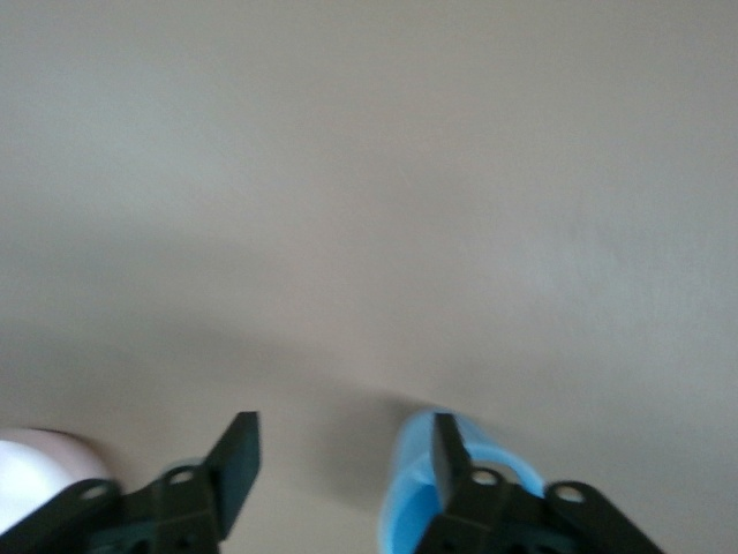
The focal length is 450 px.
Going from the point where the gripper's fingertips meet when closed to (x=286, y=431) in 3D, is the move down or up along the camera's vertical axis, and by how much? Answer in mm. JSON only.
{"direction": "down", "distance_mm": 39}

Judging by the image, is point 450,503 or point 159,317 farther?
point 159,317

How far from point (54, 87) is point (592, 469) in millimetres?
441

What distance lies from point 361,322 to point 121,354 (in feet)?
0.540

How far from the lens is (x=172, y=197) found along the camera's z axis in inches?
11.65

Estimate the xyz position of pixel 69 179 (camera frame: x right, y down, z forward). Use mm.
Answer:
(-202, -68, 296)

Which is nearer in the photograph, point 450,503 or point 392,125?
point 450,503

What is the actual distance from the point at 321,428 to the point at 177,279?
0.139 m

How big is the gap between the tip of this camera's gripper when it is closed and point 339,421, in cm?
14.2

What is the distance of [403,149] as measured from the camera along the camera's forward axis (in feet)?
0.960

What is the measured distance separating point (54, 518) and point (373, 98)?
269 millimetres

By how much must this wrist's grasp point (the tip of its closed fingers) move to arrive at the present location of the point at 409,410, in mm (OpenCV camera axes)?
(35, 24, 136)

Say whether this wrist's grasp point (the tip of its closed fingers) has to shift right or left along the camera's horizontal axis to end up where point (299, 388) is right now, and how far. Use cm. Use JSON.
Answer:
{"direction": "left", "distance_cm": 3.9}

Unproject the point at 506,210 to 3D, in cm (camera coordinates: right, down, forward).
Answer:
(8.8, -4.7, 29.4)

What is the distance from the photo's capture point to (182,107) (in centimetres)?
29.3

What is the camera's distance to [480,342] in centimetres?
29.8

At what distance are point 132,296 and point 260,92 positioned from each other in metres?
0.160

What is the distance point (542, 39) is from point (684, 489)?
31.5cm

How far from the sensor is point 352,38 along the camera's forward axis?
0.950ft

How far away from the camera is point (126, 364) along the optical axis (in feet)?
0.989

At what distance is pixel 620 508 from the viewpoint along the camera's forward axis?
30.1cm

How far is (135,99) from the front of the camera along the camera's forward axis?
293mm

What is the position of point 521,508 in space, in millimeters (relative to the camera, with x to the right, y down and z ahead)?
(36, 55, 108)

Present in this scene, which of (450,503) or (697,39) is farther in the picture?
(697,39)

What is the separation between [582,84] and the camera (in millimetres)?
289
